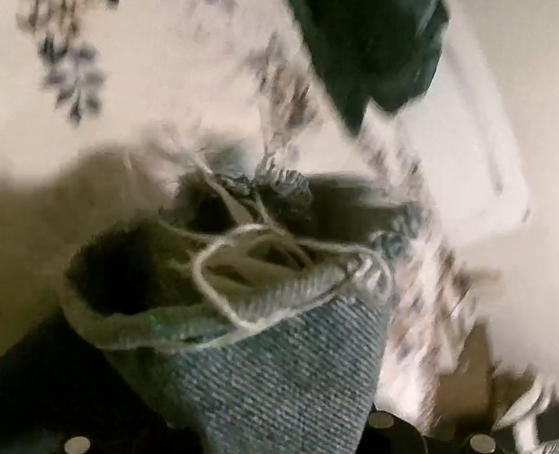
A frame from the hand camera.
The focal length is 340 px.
Q: Say whether the jeans near <274, 378> sits closer to the lens than the dark green garment near <363, 17> does.
A: yes
Q: Looking at this photo, what's the depth of pixel <403, 316> in centimetres?
A: 73.7
Q: How far is the jeans near <274, 378> from pixel <542, 287> in centimetres?
A: 205.2
Q: Is it more than 90 cm from the camera to pixel <542, 287>?
A: yes
Q: the depth at pixel <26, 309> in centimetres?
A: 17.7
Q: Is pixel <355, 149> nearer to the camera than pixel <465, 339>, or the other way round?
A: pixel <355, 149>
Q: If I'm looking through this camera, how far away is pixel <177, 80> in centimetres?
A: 35.0
Q: How far does the dark green garment near <363, 17> sit from pixel <465, 339> in centimetres?
A: 170.4
